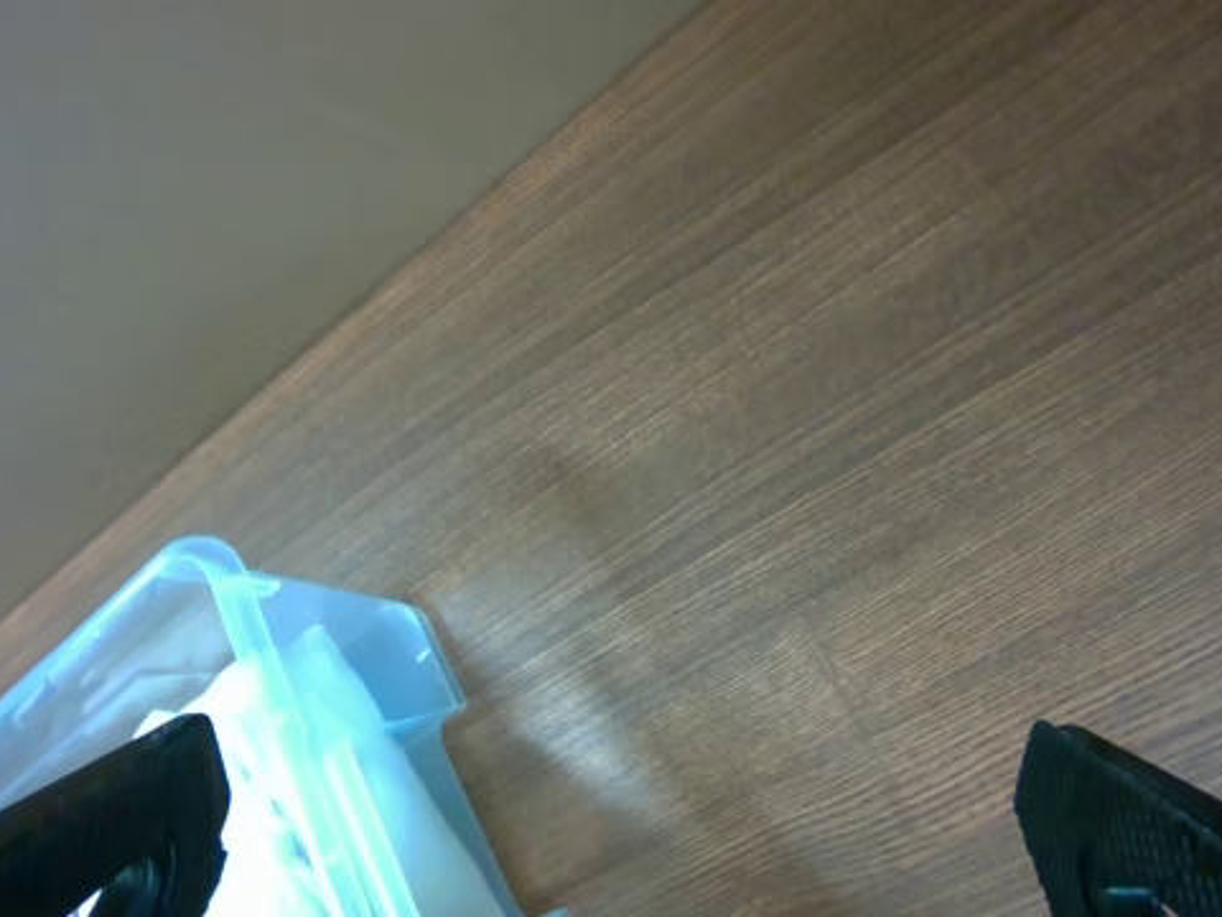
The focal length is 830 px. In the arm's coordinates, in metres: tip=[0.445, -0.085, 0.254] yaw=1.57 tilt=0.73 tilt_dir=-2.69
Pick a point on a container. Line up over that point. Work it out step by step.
Container: pixel (311, 671)
Going straight down, the gripper lands at: (884, 670)
Error right in the image ≈ -0.197 m
Error up in the image ≈ 0.000 m
Image right, in the arm's axes = (cos(yaw), sin(yaw)) = (cos(1.57), sin(1.57)) = (0.001, 1.000)
Image up, in the arm's axes = (-sin(yaw), cos(yaw)) = (-1.000, 0.001)
Move = error right × image right + error up × image up = -0.197 × (0.001, 1.000) + 0.000 × (-1.000, 0.001) = (0.000, -0.197) m
Goal = tip + move = (0.445, -0.085) + (0.000, -0.197) = (0.445, -0.282) m
Distance to move = √(0.000² + (-0.197)²) = 0.197 m
Lined up to begin with (within 0.02 m)? 0.197 ≥ 0.02, so no
